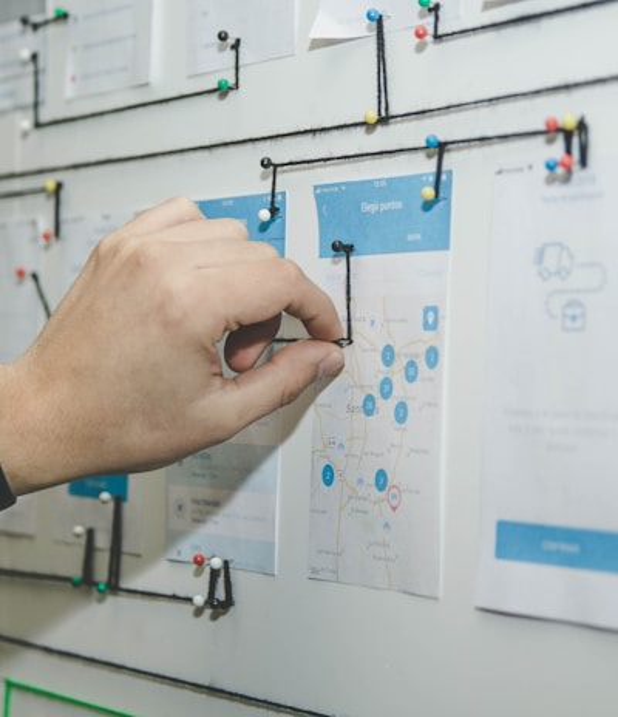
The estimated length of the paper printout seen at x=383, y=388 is 0.190 metres.
